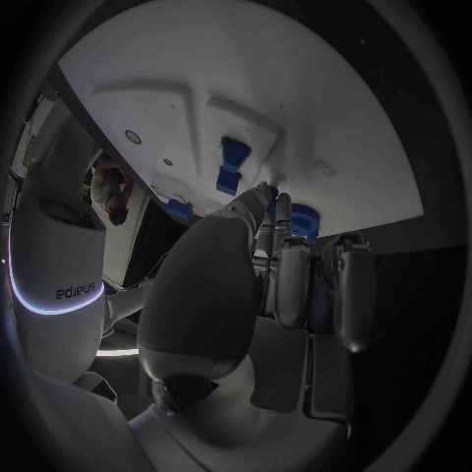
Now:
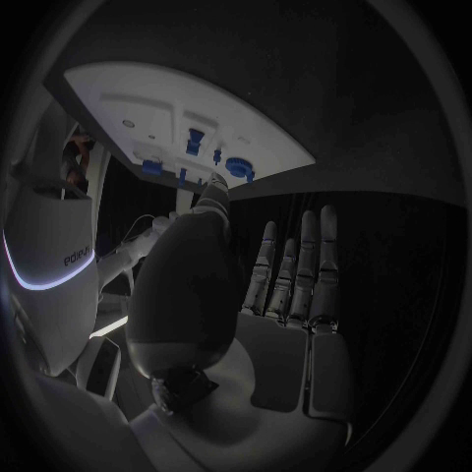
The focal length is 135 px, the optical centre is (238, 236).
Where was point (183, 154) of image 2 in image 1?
[215, 194]
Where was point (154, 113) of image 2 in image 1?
[159, 109]
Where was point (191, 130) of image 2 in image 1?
[225, 141]
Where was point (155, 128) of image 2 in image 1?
[168, 144]
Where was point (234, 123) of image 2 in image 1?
[315, 125]
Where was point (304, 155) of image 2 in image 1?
[412, 200]
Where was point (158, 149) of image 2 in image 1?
[182, 185]
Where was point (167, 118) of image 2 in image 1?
[181, 118]
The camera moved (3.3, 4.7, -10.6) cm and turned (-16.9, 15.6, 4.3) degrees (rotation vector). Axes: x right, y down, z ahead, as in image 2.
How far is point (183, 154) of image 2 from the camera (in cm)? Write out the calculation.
In image 1: (215, 194)
Lens distortion: too large to triangulate
Estimated depth ≈ 28.9 cm
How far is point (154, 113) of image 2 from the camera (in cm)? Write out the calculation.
In image 1: (159, 109)
Lens distortion: too large to triangulate
Estimated depth ≈ 13.9 cm
